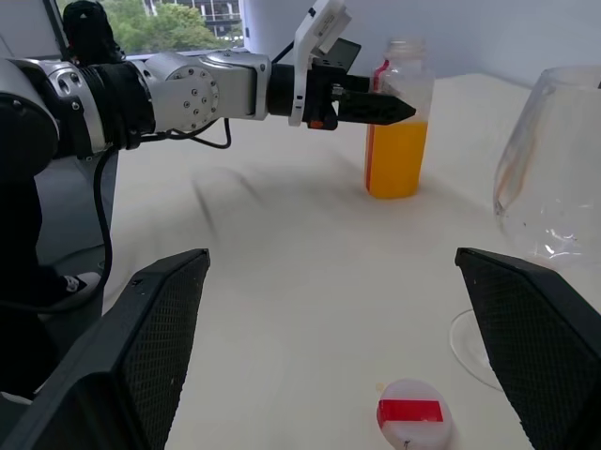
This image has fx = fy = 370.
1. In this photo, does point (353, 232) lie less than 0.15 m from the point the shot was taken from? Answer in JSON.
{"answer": false}
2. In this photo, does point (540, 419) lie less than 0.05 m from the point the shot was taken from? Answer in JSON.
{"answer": false}
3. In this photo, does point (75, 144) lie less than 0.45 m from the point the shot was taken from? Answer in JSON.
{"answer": true}
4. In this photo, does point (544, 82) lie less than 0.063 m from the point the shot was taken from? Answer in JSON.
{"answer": false}
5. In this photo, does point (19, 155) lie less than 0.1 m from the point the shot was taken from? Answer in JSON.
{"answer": false}
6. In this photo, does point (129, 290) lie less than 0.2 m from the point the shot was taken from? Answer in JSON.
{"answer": true}
